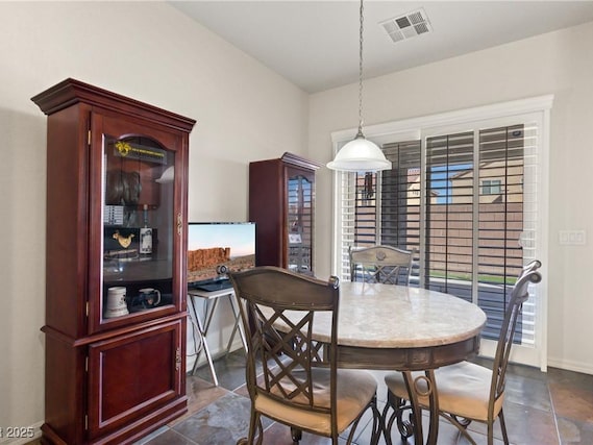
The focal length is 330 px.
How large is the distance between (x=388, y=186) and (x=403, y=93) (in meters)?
1.02

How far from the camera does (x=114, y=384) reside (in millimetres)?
1789

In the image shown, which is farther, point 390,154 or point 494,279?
point 390,154

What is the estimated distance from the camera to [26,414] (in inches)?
73.0

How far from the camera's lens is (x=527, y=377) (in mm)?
2559

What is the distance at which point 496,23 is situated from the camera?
2647mm

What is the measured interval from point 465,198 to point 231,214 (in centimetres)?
226

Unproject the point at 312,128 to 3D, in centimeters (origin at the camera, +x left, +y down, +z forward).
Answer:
(-21, -121, 419)

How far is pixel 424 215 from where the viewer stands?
3338 millimetres

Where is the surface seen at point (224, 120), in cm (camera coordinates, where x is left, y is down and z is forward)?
(67, -95, 306)

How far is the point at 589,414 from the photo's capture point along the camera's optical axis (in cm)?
203

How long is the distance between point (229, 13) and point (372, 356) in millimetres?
2722

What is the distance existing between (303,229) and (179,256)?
5.24ft

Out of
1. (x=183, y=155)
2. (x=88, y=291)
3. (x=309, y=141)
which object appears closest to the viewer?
(x=88, y=291)

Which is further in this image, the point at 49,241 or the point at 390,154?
the point at 390,154

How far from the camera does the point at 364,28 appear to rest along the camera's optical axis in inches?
109

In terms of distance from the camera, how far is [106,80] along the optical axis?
2208 mm

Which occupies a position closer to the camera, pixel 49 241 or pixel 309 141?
pixel 49 241

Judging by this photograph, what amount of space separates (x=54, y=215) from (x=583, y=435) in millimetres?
3235

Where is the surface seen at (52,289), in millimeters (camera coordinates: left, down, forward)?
(1337, 366, 1841)

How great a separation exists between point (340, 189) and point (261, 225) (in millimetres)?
1237

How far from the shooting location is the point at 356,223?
3.82 metres

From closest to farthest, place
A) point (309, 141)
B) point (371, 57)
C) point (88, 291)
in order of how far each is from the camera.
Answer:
point (88, 291) → point (371, 57) → point (309, 141)
